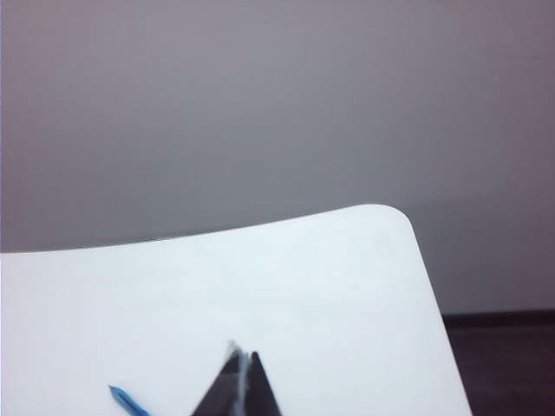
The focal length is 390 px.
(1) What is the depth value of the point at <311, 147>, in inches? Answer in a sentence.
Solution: In this image, the depth of the point at <311, 147> is roughly 31.3in.
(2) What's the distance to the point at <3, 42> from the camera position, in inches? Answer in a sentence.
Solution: From where the picture was taken, the point at <3, 42> is about 28.0in away.
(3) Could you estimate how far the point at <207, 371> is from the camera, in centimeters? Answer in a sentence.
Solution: Measured from the camera, the point at <207, 371> is 34.3cm away.
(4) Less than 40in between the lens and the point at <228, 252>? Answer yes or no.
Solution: Yes.
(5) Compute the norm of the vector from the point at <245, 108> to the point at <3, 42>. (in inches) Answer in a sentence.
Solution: Measured in 3D, the distance from the point at <245, 108> to the point at <3, 42> is 17.7in.
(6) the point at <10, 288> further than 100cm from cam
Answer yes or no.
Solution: No.
